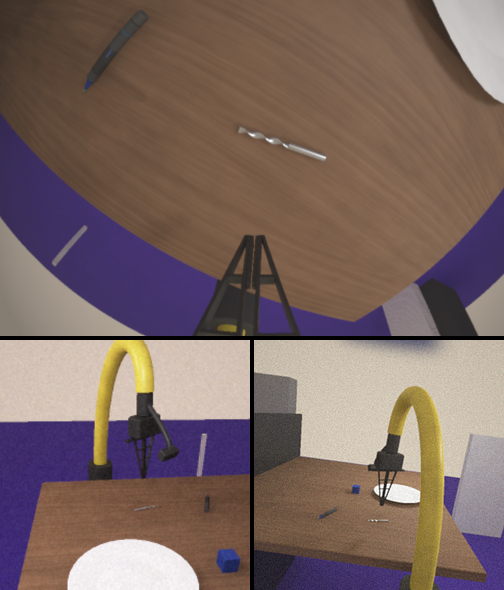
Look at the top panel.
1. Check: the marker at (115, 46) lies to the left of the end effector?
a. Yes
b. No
a
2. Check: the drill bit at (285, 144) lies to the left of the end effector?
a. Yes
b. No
b
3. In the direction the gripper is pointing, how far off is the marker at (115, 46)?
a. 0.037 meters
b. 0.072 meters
b
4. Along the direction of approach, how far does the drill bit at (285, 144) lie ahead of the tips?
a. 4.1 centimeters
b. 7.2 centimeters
b
